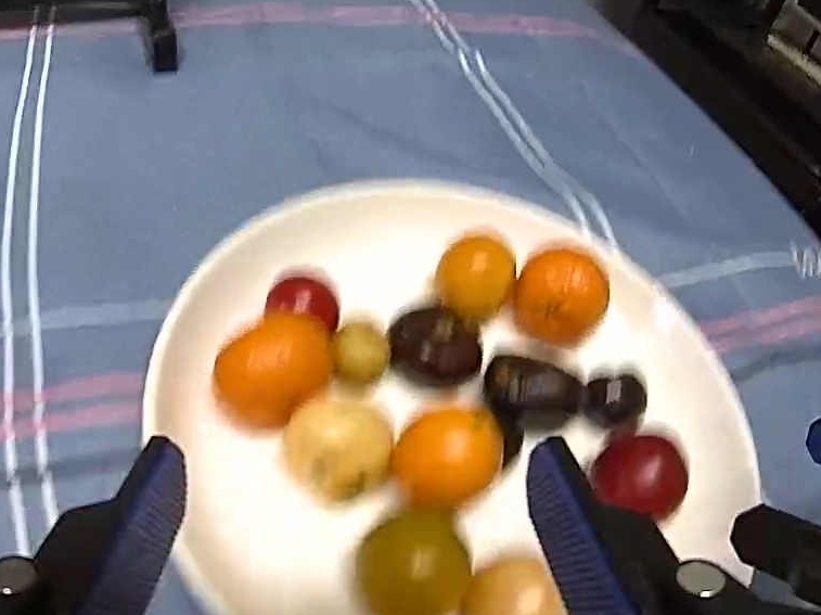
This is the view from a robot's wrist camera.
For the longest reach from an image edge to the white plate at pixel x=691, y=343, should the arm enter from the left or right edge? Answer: Left.
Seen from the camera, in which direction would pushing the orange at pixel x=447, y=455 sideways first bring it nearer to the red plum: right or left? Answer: Right.
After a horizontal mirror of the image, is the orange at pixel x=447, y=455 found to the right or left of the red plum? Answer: Right.
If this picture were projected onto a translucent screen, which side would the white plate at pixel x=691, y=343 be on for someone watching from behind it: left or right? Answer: Left.
